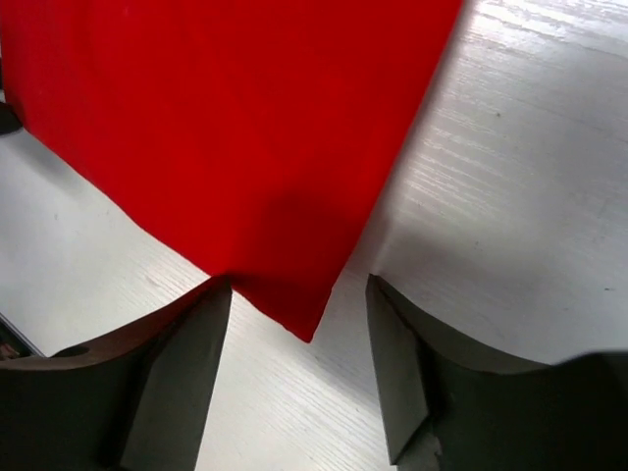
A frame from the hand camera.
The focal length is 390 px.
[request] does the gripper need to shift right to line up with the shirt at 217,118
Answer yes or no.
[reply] No
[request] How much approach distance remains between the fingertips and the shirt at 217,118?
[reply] 52 millimeters or so.
